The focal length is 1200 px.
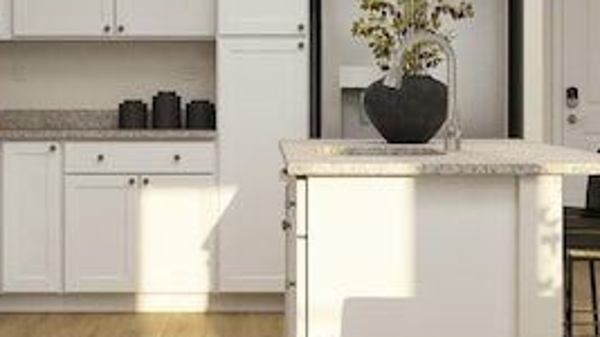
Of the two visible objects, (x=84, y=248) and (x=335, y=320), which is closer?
(x=335, y=320)

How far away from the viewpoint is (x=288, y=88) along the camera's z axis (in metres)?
5.97

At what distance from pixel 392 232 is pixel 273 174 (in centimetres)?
265

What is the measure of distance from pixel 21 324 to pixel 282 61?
70.5 inches

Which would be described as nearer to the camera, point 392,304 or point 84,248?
point 392,304

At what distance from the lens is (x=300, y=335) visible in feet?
11.2

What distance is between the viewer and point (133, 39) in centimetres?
625

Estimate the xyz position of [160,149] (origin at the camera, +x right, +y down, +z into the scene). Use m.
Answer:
(-0.69, -0.09, 5.95)

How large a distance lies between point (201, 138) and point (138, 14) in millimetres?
757

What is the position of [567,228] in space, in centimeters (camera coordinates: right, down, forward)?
(92, 20, 422)

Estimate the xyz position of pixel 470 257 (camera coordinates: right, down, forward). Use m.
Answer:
(0.47, 0.24, 3.37)

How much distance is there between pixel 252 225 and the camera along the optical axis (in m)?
5.97

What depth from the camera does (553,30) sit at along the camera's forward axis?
27.1 ft

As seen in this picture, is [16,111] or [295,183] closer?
[295,183]

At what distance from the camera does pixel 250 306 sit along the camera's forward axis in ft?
20.0

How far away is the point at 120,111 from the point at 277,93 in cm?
91

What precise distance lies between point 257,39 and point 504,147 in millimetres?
2037

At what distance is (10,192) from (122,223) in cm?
58

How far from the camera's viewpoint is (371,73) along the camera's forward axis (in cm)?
589

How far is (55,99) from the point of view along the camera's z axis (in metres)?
6.49

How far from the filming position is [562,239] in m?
3.51
